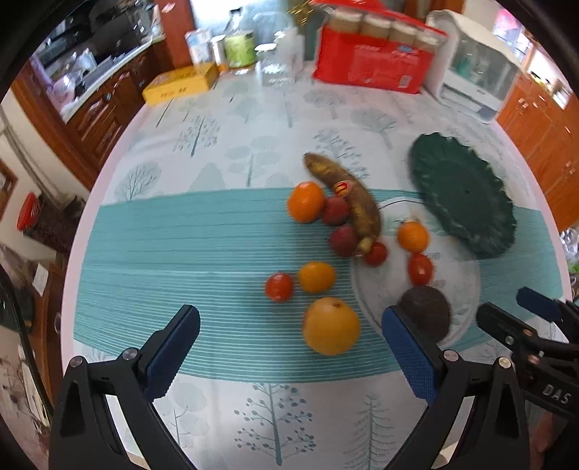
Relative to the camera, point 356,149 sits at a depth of 315 mm.
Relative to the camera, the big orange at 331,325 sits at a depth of 174 mm.
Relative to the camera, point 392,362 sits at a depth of 196 mm.
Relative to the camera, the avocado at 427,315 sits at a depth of 174 mm.
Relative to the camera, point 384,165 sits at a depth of 303 mm.
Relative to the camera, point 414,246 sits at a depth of 221 mm.
